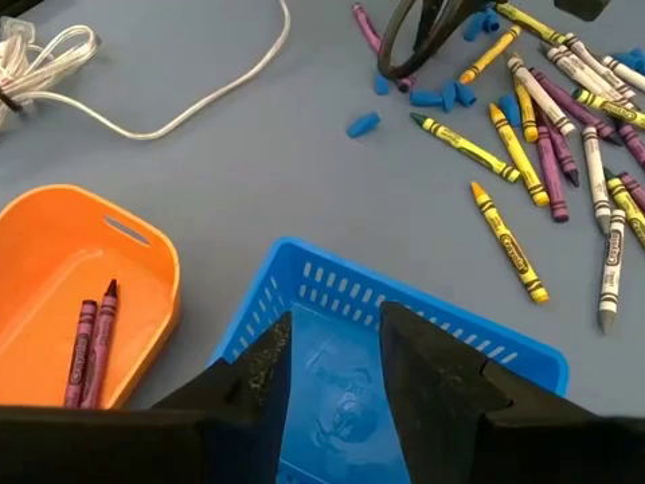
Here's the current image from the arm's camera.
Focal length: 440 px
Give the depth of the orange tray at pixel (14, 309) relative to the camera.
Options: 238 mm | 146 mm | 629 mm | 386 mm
238 mm
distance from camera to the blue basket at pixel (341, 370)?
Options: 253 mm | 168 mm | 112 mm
253 mm
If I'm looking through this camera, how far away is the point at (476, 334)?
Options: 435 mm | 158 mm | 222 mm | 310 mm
222 mm
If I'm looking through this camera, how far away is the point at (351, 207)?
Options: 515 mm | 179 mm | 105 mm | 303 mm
303 mm
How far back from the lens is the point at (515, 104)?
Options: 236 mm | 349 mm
349 mm
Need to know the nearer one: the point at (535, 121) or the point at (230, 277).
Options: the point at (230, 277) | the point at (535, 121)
the point at (230, 277)
